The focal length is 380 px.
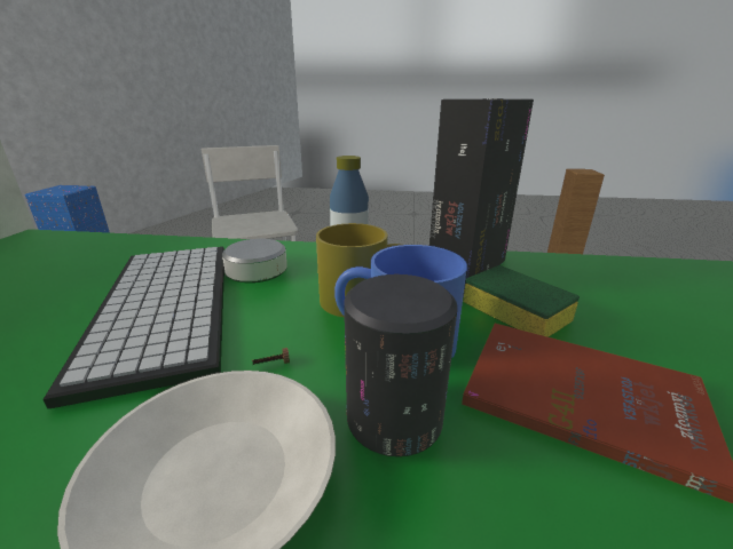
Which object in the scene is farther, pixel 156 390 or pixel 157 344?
pixel 157 344

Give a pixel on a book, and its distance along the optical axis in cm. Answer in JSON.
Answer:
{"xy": [605, 406], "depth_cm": 29.2}

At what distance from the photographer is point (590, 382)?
316 millimetres

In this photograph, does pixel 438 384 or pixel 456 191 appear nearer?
pixel 438 384

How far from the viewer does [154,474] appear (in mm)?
246

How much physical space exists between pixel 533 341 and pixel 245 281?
1.160 ft

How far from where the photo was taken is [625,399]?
11.74 inches

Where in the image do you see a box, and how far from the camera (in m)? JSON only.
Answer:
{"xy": [478, 177], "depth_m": 0.408}

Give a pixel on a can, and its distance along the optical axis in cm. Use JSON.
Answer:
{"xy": [397, 361], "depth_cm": 22.4}

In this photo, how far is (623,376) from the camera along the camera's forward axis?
0.322m

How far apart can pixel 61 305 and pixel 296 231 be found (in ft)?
5.266

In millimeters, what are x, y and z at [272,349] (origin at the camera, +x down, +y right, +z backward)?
(74, -94, -374)

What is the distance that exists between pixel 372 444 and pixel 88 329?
1.027ft

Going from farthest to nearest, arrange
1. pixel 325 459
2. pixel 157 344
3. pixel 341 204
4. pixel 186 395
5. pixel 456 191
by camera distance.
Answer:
pixel 341 204 → pixel 456 191 → pixel 157 344 → pixel 186 395 → pixel 325 459

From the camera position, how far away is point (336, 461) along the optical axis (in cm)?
26.0

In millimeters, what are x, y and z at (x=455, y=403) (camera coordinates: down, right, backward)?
(106, 73, -310)

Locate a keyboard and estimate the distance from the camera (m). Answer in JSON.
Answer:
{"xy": [149, 329], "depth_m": 0.376}

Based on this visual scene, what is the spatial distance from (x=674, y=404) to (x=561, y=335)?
0.115m

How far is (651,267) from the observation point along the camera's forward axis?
557mm

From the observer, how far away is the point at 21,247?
616mm

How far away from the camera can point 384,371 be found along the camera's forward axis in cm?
22.9
